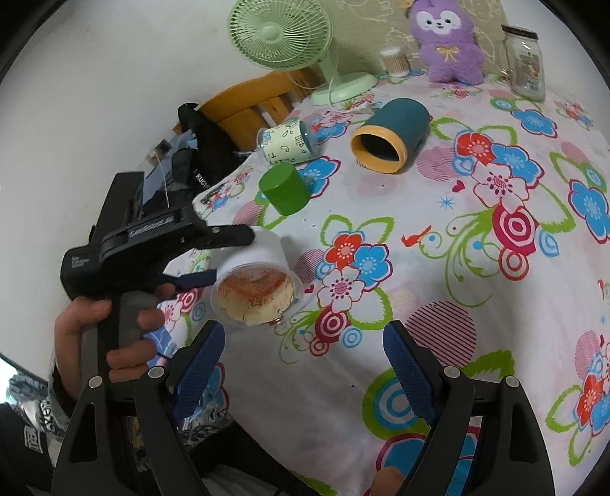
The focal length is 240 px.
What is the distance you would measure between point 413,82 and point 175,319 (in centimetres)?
63.1

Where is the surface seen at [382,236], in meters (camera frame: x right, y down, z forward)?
(0.073, -0.023, 0.207)

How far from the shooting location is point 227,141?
94.4 cm

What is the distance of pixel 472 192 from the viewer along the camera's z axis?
179 millimetres

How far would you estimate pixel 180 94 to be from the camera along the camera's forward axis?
82.7 centimetres

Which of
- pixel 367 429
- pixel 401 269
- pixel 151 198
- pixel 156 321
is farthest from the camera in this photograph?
pixel 151 198

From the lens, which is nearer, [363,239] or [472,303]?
[472,303]

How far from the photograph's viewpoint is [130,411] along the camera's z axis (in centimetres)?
5.6

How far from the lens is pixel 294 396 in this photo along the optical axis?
0.168 m

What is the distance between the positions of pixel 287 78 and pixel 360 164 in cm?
52.2

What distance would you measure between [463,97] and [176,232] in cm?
46.2

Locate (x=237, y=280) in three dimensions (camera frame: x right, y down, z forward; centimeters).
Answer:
(-6.1, 1.8, 21.1)

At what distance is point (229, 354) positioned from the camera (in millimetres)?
220

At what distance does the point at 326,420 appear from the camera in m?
0.146

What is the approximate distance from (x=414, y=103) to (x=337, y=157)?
0.444ft

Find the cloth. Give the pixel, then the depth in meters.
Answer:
(439, 275), 0.163 meters

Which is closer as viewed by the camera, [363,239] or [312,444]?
[312,444]

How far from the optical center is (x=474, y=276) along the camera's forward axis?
0.146 m
